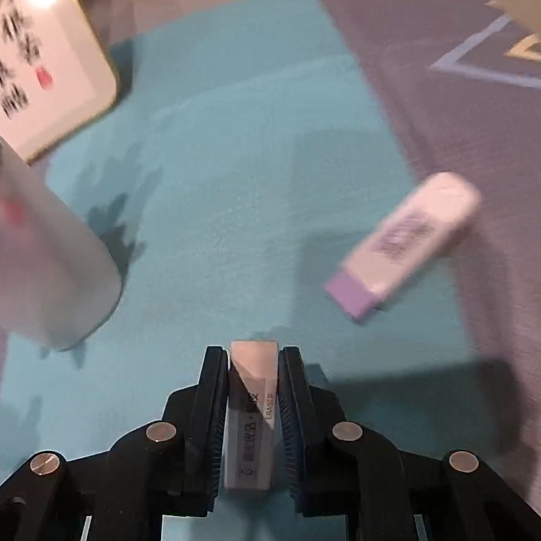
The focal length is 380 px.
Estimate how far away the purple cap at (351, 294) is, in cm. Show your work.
Real span: about 2.0 cm
Edges: (333, 276), (368, 312)
Apparent span = sqrt((368 - 333)^2 + (312 - 276)^2) = 50 px
Distance from the camera = focal length * real span / apparent span = 380 * 2.0 / 50 = 15.2 cm
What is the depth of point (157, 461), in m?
0.070
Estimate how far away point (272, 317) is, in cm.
16.2
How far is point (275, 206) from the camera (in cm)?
19.2
